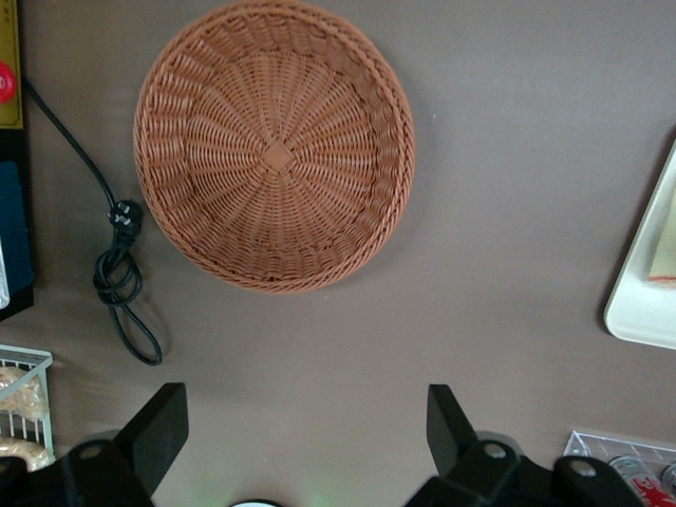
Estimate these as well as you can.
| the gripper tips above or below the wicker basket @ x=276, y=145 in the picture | below |
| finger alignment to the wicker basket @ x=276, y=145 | 58 millimeters left, 128 millimeters up |
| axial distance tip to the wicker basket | 316 millimeters |
